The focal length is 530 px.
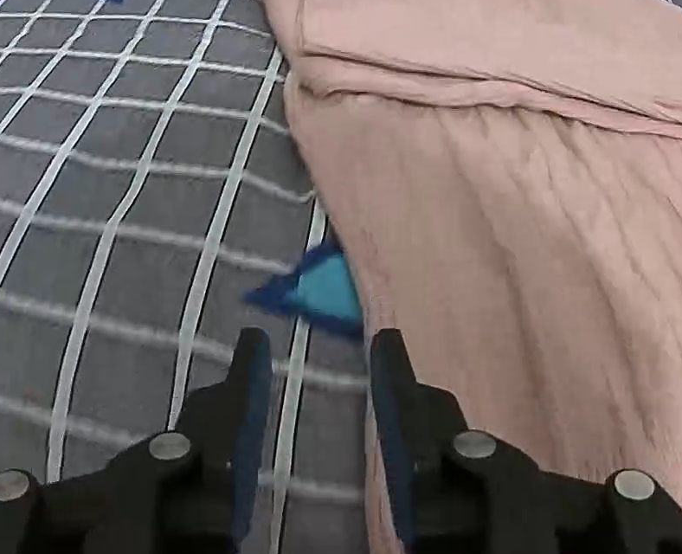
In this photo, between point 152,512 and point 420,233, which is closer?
point 152,512

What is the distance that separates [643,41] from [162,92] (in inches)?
13.37

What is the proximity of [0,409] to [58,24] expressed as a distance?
23.9 centimetres

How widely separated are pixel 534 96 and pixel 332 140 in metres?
0.112

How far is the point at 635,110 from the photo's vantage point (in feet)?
0.865

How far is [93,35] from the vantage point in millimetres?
267

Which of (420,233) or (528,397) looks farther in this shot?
(420,233)

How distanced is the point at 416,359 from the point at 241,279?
0.228ft

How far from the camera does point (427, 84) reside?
0.247 metres

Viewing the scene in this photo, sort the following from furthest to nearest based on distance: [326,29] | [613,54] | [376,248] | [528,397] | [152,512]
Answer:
[613,54] → [326,29] → [376,248] → [528,397] → [152,512]

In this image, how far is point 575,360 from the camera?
184 millimetres

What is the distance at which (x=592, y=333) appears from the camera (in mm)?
189

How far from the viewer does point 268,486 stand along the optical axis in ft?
0.537

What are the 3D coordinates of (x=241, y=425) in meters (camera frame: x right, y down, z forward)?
(-0.016, 0.025, 0.086)

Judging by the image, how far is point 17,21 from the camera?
27.1 cm

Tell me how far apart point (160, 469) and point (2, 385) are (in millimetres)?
134

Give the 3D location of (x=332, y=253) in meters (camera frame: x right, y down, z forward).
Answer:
(-0.003, -0.009, 0.204)

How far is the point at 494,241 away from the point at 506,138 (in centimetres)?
6.6

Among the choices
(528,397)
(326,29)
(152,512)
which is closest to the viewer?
(152,512)

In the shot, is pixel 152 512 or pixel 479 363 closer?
pixel 152 512

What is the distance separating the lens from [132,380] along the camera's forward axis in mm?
173

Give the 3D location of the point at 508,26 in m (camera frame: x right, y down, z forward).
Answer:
(0.100, -0.143, 0.276)

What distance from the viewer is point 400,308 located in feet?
0.617
